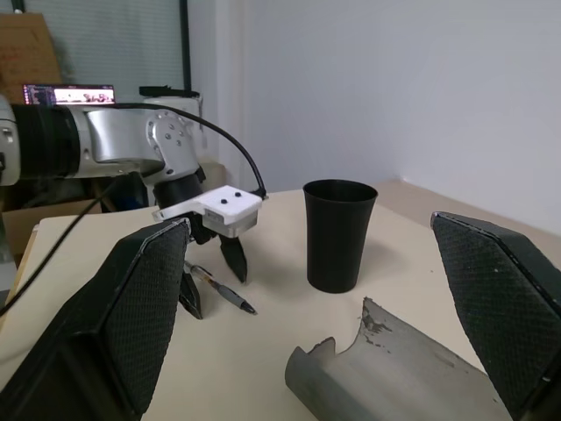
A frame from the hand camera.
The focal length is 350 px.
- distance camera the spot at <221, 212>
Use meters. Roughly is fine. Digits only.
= 0.30
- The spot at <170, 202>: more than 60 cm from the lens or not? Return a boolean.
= false
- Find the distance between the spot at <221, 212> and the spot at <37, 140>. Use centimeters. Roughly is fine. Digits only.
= 15
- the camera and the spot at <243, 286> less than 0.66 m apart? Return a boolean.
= true
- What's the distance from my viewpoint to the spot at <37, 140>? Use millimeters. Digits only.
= 251
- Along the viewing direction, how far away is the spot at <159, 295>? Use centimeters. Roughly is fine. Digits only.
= 8
